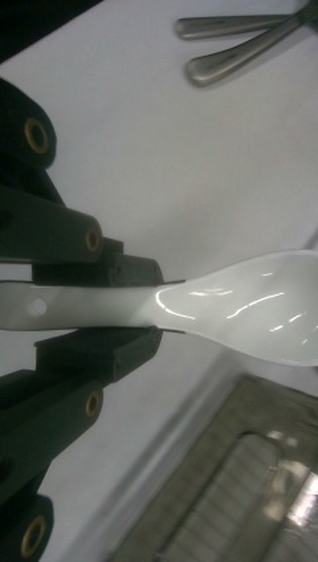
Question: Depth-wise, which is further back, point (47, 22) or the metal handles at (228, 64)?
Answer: the metal handles at (228, 64)

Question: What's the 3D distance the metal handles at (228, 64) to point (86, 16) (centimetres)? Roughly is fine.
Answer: approx. 10 cm

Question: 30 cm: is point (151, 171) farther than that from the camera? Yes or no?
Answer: no

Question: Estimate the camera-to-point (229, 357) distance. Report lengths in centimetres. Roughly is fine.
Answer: approx. 20 cm

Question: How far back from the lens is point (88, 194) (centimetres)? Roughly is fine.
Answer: approx. 17 cm

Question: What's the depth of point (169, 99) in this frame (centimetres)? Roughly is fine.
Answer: approx. 19 cm

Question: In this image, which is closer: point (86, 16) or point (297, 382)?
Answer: point (86, 16)

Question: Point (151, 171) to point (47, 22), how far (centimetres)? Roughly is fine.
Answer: approx. 10 cm

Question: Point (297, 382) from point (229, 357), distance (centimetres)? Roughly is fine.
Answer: approx. 6 cm

